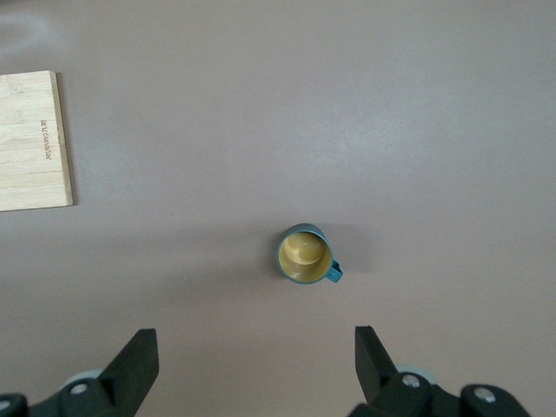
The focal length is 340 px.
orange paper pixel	Not in the image.
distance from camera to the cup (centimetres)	59
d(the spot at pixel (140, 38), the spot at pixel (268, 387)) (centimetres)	67
